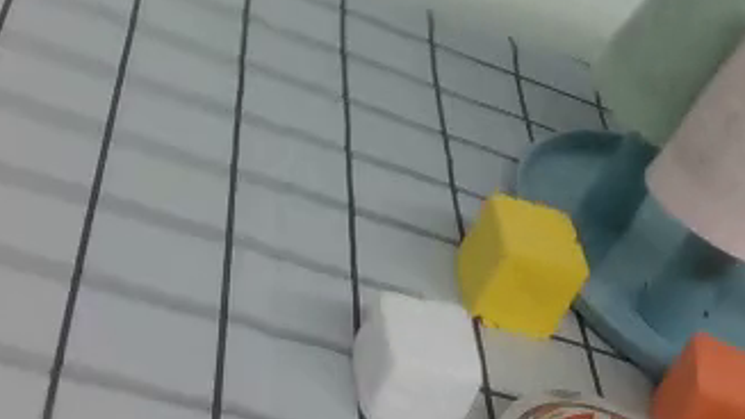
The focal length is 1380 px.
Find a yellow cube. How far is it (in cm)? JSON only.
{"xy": [520, 258], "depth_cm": 48.3}
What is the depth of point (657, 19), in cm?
56.2
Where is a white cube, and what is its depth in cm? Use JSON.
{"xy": [413, 356], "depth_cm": 42.3}
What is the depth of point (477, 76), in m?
0.655
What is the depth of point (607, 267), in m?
0.556
